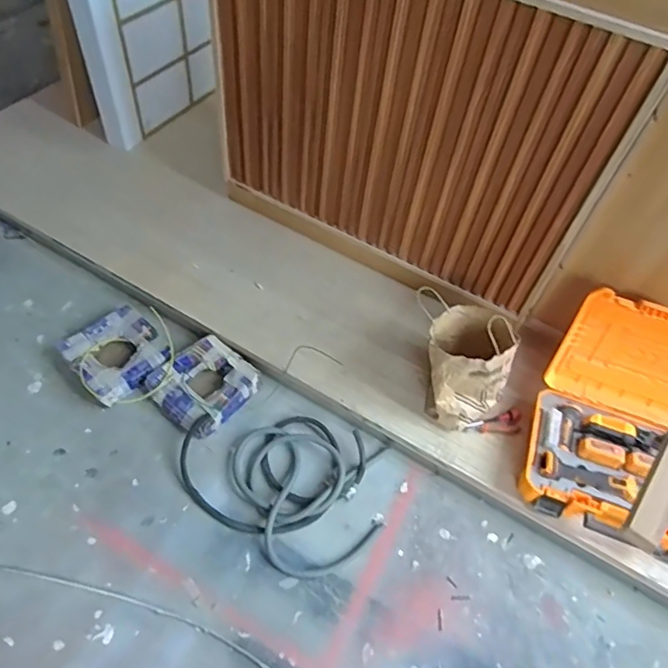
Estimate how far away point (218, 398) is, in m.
1.645
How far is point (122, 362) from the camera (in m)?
1.706
